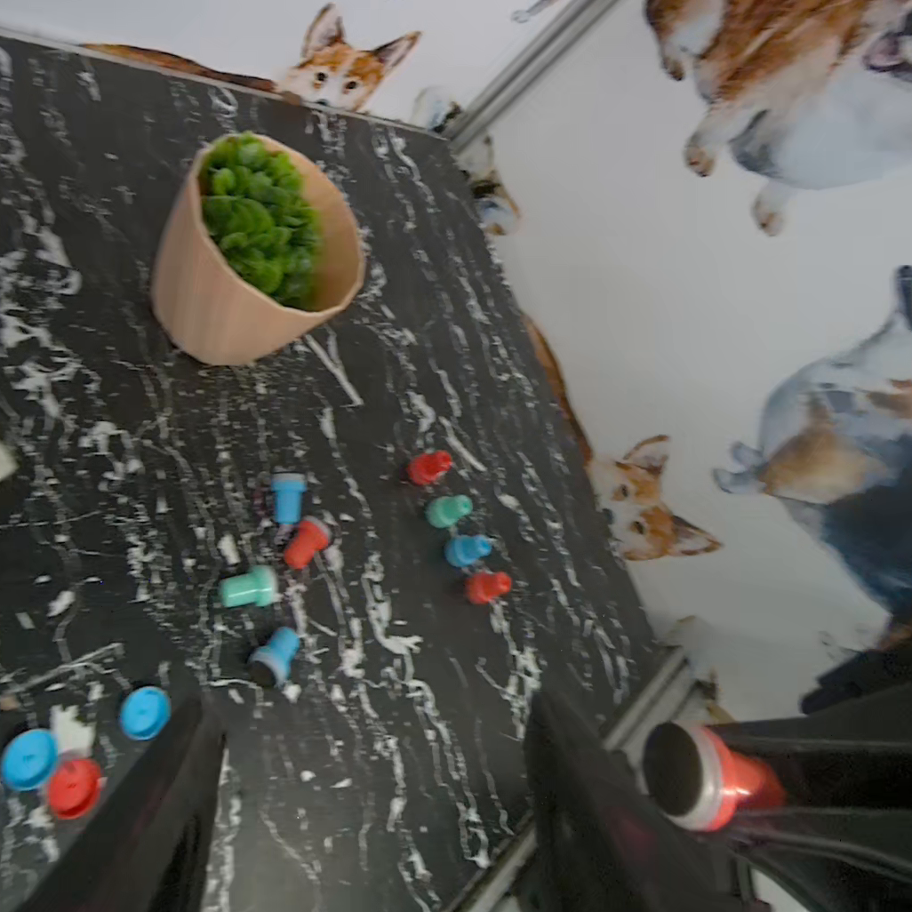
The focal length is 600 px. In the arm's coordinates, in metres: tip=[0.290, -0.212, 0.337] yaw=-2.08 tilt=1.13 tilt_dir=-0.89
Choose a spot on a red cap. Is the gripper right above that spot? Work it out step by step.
Red cap: at (76, 783)
Going straight down, the gripper lands at: (2, 752)
Gap right in the image ~ 0.040 m
Gap up in the image ~ -0.013 m
Image right, in the arm's axes = (cos(yaw), sin(yaw)) = (cos(-2.08), sin(-2.08)) = (-0.487, -0.873)
Image up, in the arm's axes = (-sin(yaw), cos(yaw)) = (0.873, -0.487)
Move = gap right * image right + gap up * image up = 0.040 * (-0.487, -0.873) + (-0.013) * (0.873, -0.487) = (-0.031, -0.029) m
Goal = tip + move = (0.290, -0.212) + (-0.031, -0.029) = (0.259, -0.241) m
Distance to move = sqrt((-0.031)**2 + (-0.029)**2) = 0.042 m
Lined up (within 0.02 m)? 0.042 >= 0.02, so no
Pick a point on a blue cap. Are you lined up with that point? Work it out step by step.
Blue cap: at (147, 701)
Going straight down, the gripper lands at: (2, 752)
Gap right in the image ~ 0.071 m
Gap up in the image ~ 0.026 m
Image right, in the arm's axes = (cos(yaw), sin(yaw)) = (cos(-2.08), sin(-2.08)) = (-0.487, -0.873)
Image up, in the arm's axes = (-sin(yaw), cos(yaw)) = (0.873, -0.487)
Move = gap right * image right + gap up * image up = 0.071 * (-0.487, -0.873) + 0.026 * (0.873, -0.487) = (-0.012, -0.075) m
Goal = tip + move = (0.290, -0.212) + (-0.012, -0.075) = (0.278, -0.287) m
Distance to move = sqrt((-0.012)**2 + (-0.075)**2) = 0.076 m
Lined up (within 0.02 m)? 0.076 >= 0.02, so no
